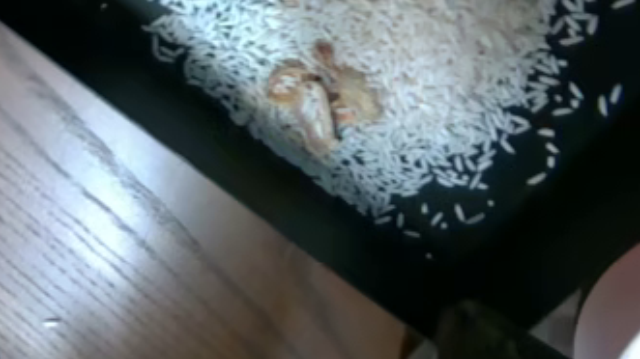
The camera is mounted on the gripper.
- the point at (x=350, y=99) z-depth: 22 cm.
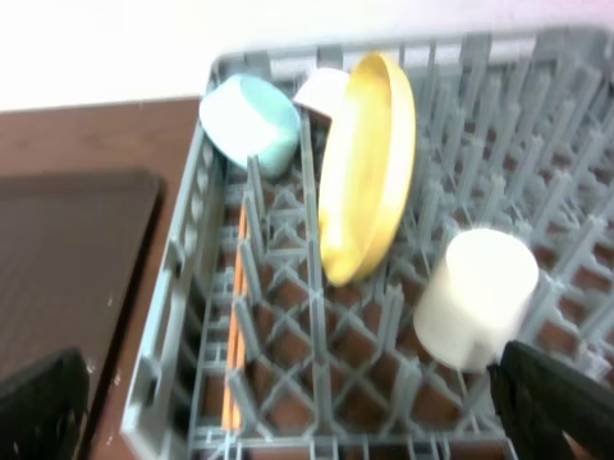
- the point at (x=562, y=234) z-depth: 41 cm.
